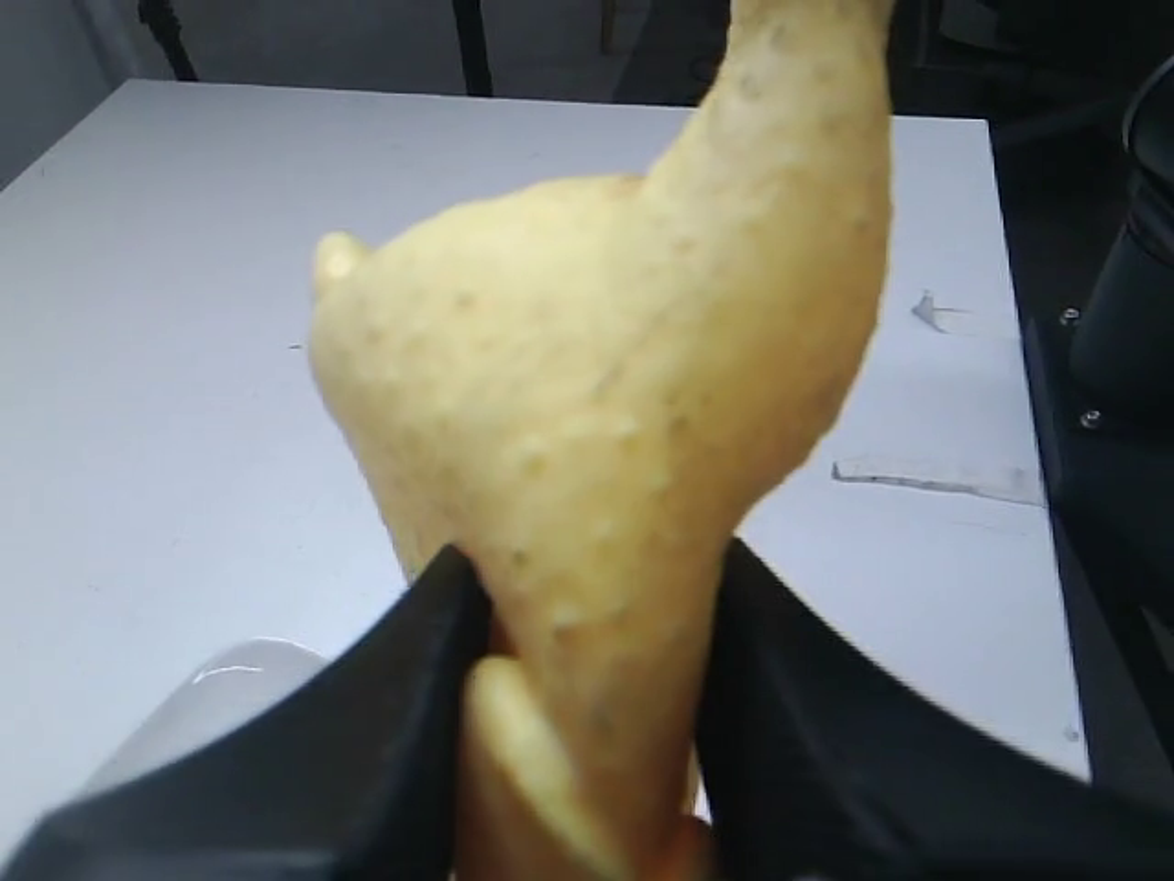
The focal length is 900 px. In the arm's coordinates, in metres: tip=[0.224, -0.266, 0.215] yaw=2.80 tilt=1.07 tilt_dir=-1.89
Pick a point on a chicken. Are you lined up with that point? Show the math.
Chicken: pixel (622, 404)
Where the gripper would land if it went straight down: (595, 640)
Gap right in the picture ≈ 0.003 m
Gap up in the picture ≈ 0.007 m
Picture right, in the arm's axes = (cos(yaw), sin(yaw)) = (cos(2.80), sin(2.80)) = (-0.942, 0.335)
Picture up, in the arm's axes = (-sin(yaw), cos(yaw)) = (-0.335, -0.942)
Move = gap right × picture right + gap up × picture up = 0.003 × (-0.942, 0.335) + 0.007 × (-0.335, -0.942) = (-0.005, -0.006) m
Target = tip + move = (0.224, -0.266) + (-0.005, -0.006) = (0.219, -0.272) m
Distance to move = √((-0.005)² + (-0.006)²) = 0.008 m
Lined up (within 0.02 m)? 0.008 < 0.02, so yes
